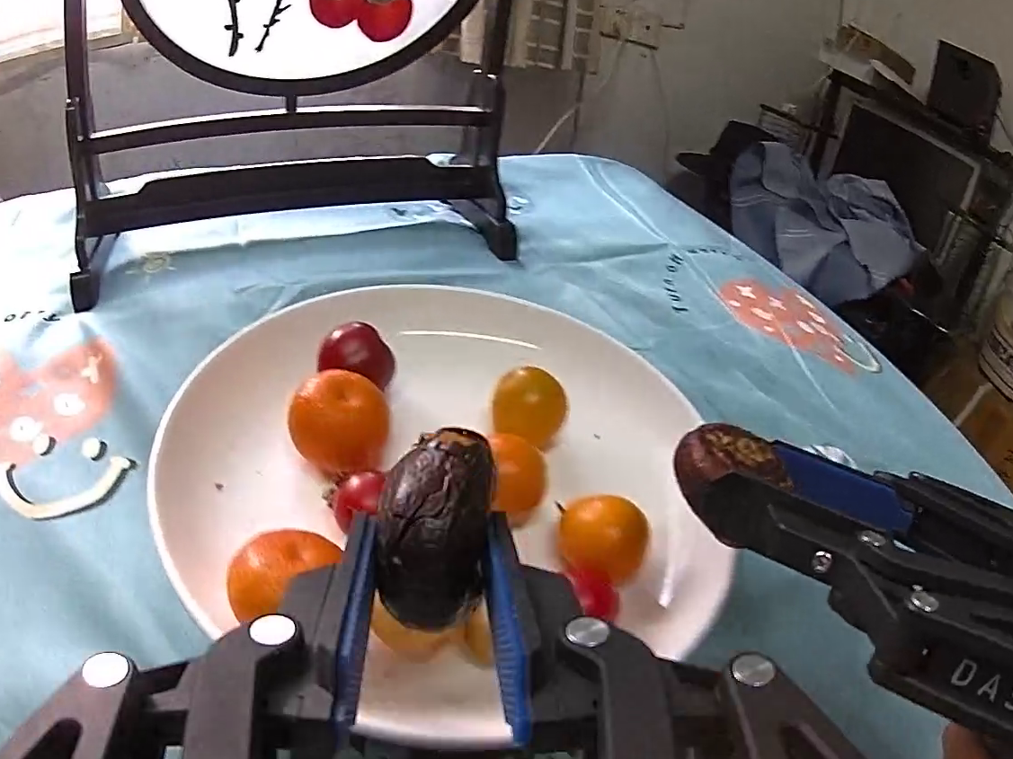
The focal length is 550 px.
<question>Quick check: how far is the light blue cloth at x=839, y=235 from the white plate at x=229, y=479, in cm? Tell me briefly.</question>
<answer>Straight line: 114.7 centimeters.</answer>
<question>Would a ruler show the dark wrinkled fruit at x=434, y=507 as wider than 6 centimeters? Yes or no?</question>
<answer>No</answer>
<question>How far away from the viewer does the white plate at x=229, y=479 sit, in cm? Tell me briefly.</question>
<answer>It's roughly 23.5 centimeters from the lens.</answer>
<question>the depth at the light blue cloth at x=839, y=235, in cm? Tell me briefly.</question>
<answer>Approximately 84.6 centimeters.</answer>
